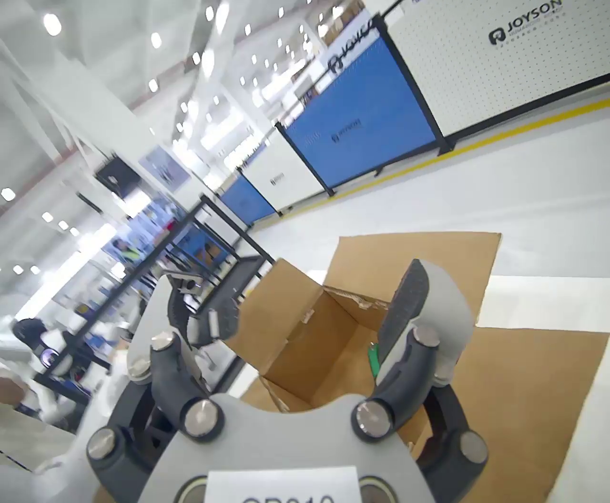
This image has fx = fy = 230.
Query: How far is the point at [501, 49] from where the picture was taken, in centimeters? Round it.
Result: 126 centimeters.
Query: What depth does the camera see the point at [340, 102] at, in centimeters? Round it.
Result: 207 centimeters.
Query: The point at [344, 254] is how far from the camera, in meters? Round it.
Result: 0.49 meters.
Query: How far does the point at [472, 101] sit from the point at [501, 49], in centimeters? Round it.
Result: 36 centimeters.
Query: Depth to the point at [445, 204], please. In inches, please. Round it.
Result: 59 inches.
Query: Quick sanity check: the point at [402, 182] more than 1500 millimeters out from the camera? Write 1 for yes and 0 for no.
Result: 1
